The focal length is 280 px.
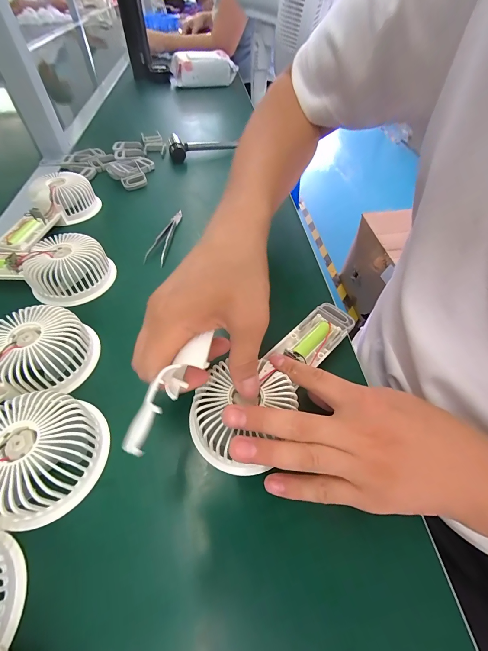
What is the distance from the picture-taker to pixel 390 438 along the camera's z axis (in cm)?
18.3

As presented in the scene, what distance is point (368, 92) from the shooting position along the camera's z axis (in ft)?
0.763

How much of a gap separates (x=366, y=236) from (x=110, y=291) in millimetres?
1087

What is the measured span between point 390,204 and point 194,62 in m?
0.846

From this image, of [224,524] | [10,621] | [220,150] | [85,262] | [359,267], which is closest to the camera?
[10,621]

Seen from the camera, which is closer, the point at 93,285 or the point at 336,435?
the point at 336,435

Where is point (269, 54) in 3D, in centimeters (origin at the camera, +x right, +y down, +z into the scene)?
(7.1, -74.3, 77.8)

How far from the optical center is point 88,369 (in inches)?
10.09

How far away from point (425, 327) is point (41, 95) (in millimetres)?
1427

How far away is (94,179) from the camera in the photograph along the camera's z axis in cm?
47.7

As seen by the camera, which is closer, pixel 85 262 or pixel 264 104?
pixel 264 104

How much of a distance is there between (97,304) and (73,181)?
219 millimetres

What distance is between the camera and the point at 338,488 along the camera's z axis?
0.186 m

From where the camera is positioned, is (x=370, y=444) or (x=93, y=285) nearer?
(x=370, y=444)

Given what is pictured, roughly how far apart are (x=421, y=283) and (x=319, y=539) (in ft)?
0.793

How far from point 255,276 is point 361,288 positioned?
114.3cm

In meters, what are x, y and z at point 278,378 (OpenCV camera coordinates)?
(0.027, 0.041, 0.222)

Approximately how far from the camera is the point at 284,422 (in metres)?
0.186

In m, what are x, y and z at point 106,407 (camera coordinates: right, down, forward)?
(-0.153, 0.091, 0.316)

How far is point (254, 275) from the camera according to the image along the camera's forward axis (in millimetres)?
188

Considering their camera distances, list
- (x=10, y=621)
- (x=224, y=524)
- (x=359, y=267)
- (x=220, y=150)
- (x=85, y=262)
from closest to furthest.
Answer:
1. (x=10, y=621)
2. (x=224, y=524)
3. (x=85, y=262)
4. (x=220, y=150)
5. (x=359, y=267)

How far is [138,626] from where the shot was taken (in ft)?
0.609

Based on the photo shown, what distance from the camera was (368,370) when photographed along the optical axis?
331mm
